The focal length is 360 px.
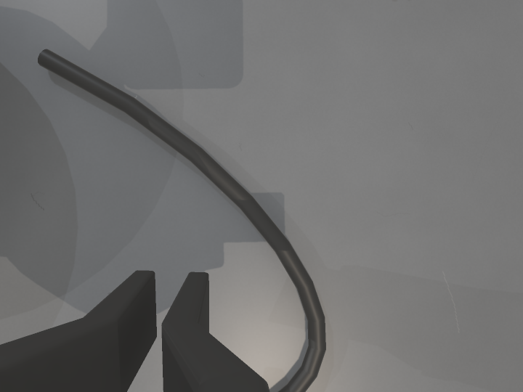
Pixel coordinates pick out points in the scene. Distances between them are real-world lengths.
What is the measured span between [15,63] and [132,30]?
0.142ft

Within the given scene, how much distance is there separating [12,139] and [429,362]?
0.568ft

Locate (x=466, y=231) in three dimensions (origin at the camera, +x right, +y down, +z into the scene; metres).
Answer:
(0.080, 0.014, 0.139)

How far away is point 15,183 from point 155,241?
0.173 feet

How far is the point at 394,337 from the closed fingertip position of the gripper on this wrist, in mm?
85

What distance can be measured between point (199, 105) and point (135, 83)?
2.5 cm

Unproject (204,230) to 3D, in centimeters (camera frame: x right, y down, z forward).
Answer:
(-2.1, 1.3, 13.0)

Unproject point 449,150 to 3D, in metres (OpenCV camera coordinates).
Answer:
(0.075, -0.018, 0.141)

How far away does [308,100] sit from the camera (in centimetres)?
13.7

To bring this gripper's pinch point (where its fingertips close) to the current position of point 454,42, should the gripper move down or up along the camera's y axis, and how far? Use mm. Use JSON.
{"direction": "up", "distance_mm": 94}

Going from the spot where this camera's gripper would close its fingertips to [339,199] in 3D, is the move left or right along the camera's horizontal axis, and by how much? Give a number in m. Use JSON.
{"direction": "right", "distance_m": 0.055}

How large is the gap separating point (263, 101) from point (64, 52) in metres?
0.075

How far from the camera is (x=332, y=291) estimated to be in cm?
13.3

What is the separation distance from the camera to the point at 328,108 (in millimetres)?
138

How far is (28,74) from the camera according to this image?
5.05 inches

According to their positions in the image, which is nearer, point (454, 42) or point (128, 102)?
point (128, 102)

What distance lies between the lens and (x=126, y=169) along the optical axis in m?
0.129

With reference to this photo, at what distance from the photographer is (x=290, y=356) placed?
130 millimetres

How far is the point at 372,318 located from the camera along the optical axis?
0.134 meters

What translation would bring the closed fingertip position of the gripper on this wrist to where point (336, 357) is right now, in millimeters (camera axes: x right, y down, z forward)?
(53, 28, 30)

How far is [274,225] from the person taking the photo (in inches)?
5.02

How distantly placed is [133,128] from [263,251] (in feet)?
0.216

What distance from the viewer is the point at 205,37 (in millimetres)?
135
